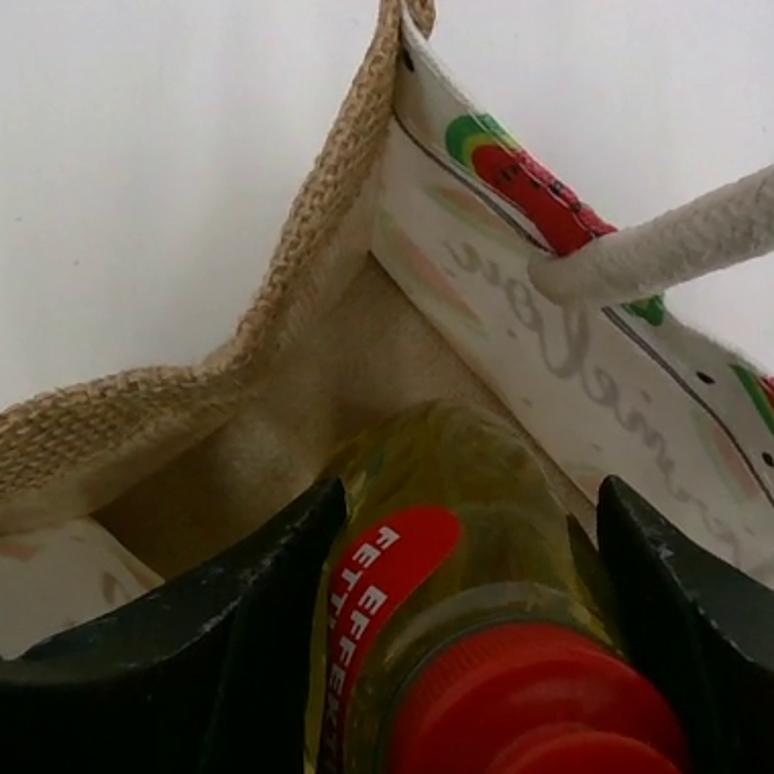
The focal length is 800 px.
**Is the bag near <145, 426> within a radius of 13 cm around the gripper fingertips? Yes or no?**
yes

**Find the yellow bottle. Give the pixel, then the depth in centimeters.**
<453, 512>, 11 cm

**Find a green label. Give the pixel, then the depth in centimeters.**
I don't see any green label in this image.

